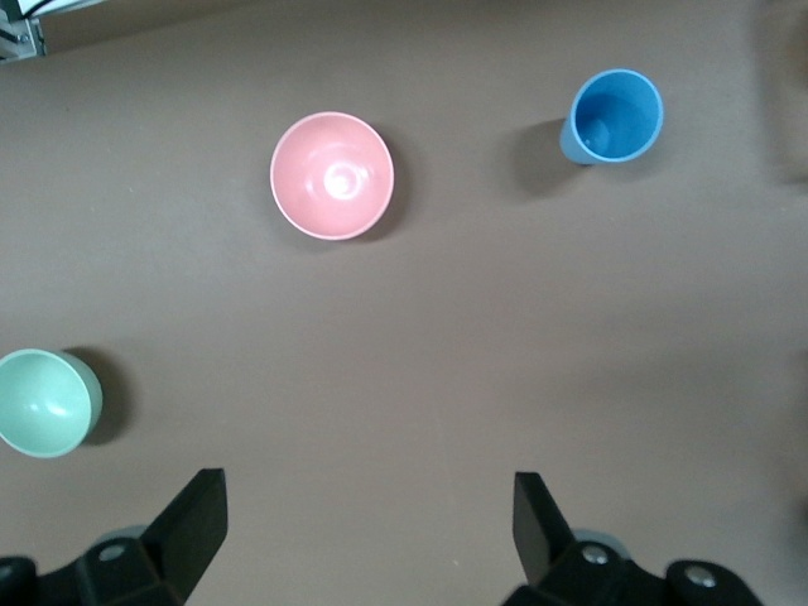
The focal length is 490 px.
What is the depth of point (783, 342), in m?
0.569
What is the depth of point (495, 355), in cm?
59.6
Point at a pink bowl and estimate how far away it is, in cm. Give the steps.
Location: (332, 163)
Edge pixels: (332, 112), (332, 239)
Size in pixels = 239 - 112 = 127 px
Real size ≈ 13.7 cm
Depth = focal length × real size / size in pixels = 490 × 13.7 / 127 = 52.9 cm
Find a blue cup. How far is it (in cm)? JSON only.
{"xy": [612, 125], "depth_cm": 53.8}
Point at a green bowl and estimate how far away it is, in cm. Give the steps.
Location: (48, 388)
Edge pixels: (51, 351), (51, 457)
Size in pixels = 457 - 351 = 106 px
Real size ≈ 13.8 cm
Depth = focal length × real size / size in pixels = 490 × 13.8 / 106 = 63.8 cm
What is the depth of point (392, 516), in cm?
63.3
